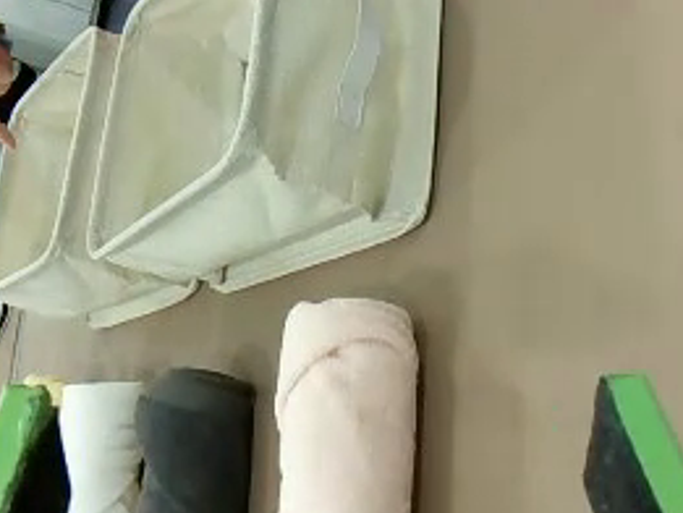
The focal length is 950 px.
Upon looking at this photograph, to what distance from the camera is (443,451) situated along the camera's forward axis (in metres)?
0.507

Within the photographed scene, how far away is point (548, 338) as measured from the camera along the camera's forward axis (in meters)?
0.459

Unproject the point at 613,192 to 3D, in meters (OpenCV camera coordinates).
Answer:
(0.131, -0.029, 0.443)

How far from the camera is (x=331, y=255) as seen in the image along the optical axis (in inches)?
24.42

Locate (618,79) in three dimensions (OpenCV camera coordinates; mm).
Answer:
(138, -86, 452)

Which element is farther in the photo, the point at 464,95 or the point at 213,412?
the point at 213,412

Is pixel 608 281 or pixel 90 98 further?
pixel 90 98

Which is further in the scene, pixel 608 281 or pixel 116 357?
pixel 116 357

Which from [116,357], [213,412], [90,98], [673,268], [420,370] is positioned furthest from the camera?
[116,357]

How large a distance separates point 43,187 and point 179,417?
449 mm

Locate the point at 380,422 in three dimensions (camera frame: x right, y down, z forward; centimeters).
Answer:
(2.0, 8.7, 49.2)

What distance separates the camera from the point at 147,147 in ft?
2.501

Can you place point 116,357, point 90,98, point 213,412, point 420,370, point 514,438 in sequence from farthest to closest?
1. point 116,357
2. point 90,98
3. point 213,412
4. point 420,370
5. point 514,438

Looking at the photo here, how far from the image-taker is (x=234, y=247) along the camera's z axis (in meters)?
0.626

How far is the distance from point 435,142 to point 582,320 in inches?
6.72

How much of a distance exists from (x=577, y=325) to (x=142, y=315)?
0.553m

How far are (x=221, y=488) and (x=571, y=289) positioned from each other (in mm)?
309

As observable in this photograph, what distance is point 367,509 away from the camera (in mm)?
480

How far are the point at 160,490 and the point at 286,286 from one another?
17.1cm

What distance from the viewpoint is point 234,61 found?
2.555 ft

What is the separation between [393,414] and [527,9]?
0.782 feet

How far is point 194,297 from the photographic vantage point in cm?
81.2

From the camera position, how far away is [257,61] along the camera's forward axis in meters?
0.502
